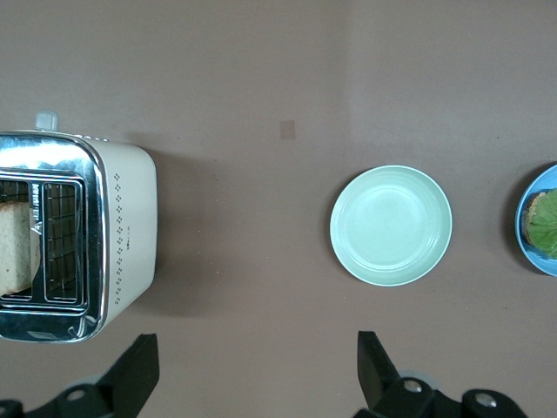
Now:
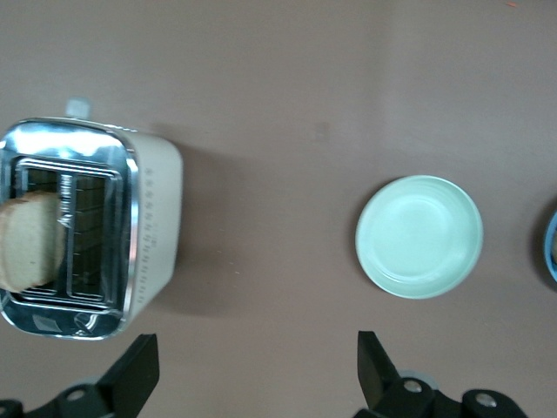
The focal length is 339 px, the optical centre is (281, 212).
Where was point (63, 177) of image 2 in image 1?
[32, 186]
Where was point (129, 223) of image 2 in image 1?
[98, 226]
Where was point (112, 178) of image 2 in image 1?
[80, 184]
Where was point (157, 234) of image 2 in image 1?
[130, 237]
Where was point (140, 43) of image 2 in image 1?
[109, 56]
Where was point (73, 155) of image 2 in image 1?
[40, 165]
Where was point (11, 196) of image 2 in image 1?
out of view
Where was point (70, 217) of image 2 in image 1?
[42, 224]
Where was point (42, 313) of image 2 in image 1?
[20, 319]
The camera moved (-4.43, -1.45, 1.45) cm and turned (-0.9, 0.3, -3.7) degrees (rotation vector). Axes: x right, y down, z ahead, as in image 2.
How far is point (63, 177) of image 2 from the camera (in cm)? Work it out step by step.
In image 1: (32, 186)
Lens distortion: small
Without the rotation = (32, 186) rotated by (0.9, -0.3, 3.7) degrees = (31, 164)
Parallax in x = 31 - 63 = -32 px
Pixels from centre = 31 - 281 = -250 px
Depth = (focal length * move right - pixels from centre * move ahead) / parallax = (339 * (-4.43) - (-250) * 1.45) / (-32) = (-1501.77 - (-362.5)) / (-32) = -1139.27 / (-32) = 35.6 cm
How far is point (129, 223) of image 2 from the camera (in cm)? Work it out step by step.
In image 1: (98, 226)
Lens distortion: small
Without the rotation = (98, 226) rotated by (0.9, -0.3, 3.7) degrees = (95, 209)
Parallax in x = 95 - 129 = -34 px
Pixels from centre = 95 - 281 = -186 px
Depth = (focal length * move right - pixels from centre * move ahead) / parallax = (339 * (-4.43) - (-186) * 1.45) / (-34) = (-1501.77 - (-269.7)) / (-34) = -1232.07 / (-34) = 36.2 cm
